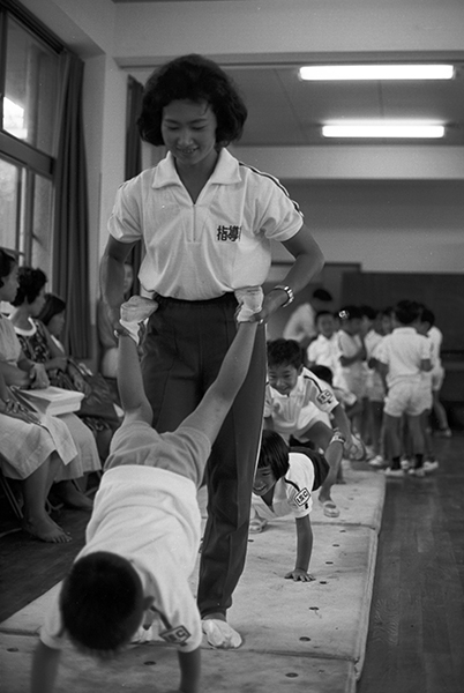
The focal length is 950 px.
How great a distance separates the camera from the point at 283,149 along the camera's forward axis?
24.6ft

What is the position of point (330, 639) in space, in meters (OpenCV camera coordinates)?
(0.24, 0.72, 2.33)

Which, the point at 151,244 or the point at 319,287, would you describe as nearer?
the point at 151,244

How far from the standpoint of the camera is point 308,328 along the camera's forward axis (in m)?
7.86

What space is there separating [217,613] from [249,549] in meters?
1.13

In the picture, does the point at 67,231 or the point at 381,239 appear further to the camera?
the point at 381,239

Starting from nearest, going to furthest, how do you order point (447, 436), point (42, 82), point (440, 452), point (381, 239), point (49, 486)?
point (49, 486) → point (42, 82) → point (440, 452) → point (447, 436) → point (381, 239)

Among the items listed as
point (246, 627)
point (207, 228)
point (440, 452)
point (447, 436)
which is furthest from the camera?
point (447, 436)

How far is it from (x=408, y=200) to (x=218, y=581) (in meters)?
8.86

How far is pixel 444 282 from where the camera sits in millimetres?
10086

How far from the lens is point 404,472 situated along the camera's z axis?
610 cm

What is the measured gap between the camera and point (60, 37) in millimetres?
5195

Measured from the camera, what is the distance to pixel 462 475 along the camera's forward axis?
242 inches

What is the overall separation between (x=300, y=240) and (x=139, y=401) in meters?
0.52

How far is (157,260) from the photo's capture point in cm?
208

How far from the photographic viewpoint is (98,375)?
4.98 meters

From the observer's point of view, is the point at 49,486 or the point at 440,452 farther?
the point at 440,452

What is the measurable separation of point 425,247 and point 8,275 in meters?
7.50

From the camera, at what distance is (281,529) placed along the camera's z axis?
373 cm

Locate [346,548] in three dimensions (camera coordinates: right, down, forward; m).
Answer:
(0.41, 0.72, 3.41)

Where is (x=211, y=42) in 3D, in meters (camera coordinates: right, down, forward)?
(-0.12, -1.76, 5.48)

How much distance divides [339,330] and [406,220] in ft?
13.2

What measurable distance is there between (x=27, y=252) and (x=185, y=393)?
339 cm
